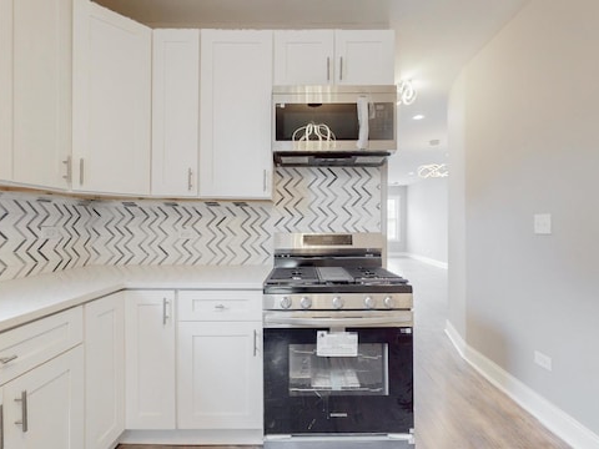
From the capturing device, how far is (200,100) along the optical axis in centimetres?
220

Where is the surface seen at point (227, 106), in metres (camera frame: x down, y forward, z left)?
(-0.74, 2.20, 0.45)

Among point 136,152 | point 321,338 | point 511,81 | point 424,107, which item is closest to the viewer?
point 321,338

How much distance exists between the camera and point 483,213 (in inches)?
116

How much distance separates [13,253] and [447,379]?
9.92 feet

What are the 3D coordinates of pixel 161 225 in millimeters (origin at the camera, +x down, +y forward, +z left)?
(4, 2496, 975)

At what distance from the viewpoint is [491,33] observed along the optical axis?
2.74 m

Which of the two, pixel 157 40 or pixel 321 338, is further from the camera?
pixel 157 40

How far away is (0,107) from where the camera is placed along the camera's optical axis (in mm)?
1425

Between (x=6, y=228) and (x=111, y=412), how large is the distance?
1.10m

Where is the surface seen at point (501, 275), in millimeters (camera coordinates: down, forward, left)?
(382, 2649, -1528)

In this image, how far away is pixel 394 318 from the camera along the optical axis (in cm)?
177

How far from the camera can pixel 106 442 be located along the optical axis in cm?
173

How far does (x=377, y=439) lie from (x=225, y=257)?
1447 mm

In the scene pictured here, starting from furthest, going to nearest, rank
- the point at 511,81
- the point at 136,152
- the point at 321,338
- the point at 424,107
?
1. the point at 424,107
2. the point at 511,81
3. the point at 136,152
4. the point at 321,338

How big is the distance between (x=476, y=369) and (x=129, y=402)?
2.61 metres

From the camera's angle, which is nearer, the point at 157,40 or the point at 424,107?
the point at 157,40

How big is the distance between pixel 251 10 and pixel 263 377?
2.40 m

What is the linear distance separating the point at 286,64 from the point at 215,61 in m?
0.44

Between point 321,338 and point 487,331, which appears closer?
point 321,338

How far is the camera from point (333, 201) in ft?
8.09

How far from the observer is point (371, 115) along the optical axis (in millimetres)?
2028

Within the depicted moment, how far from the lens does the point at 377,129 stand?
204cm
